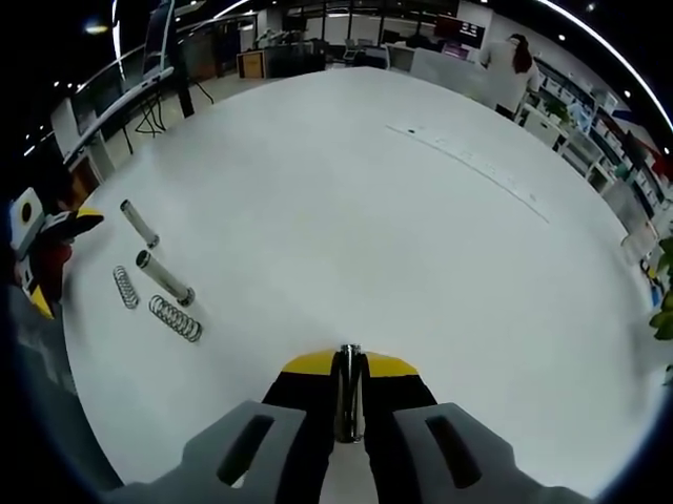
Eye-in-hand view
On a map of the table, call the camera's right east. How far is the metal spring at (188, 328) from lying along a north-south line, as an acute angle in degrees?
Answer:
73°
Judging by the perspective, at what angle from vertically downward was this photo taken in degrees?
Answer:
34°
